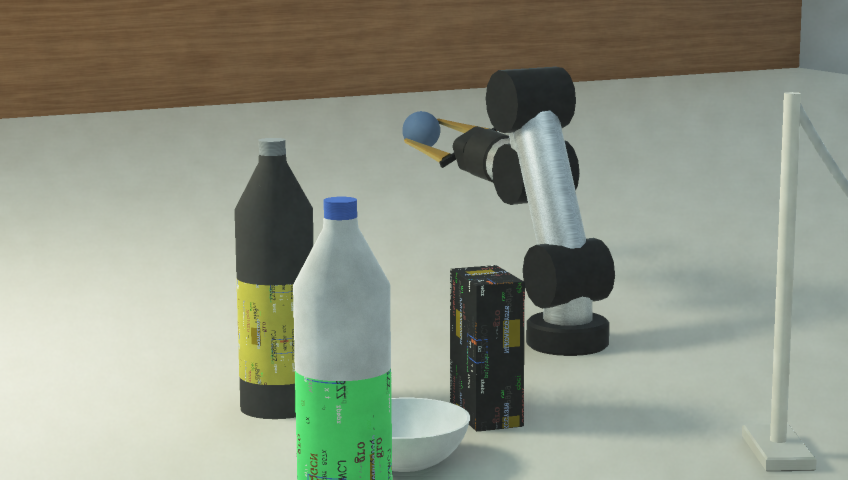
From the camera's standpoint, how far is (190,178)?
3.42m

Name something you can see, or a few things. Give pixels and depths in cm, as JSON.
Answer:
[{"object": "bottle", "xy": [269, 281], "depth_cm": 182.4}, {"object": "ball", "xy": [421, 128], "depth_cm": 242.2}]

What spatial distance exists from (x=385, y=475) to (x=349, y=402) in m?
0.09

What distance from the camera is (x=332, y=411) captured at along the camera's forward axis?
147.3 centimetres

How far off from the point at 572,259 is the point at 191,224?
41.23 inches

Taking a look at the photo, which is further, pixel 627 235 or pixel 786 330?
pixel 627 235

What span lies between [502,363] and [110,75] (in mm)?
2864

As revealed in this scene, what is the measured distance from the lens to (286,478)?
1.67 metres

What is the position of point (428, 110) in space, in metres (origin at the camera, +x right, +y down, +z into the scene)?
(0.012, -0.350, 4.458)

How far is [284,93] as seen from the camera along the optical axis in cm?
468.1

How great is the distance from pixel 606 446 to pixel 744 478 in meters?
0.16

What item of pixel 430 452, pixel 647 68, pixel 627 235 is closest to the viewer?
pixel 430 452

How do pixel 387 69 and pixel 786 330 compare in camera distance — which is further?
pixel 387 69

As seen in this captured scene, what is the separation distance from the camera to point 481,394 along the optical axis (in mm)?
1802

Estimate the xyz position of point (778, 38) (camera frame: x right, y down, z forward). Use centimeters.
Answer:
(116.5, -66.2, 541.8)

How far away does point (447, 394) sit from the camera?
194.5 centimetres

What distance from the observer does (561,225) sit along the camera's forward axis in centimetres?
211.1

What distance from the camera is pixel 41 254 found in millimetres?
2709
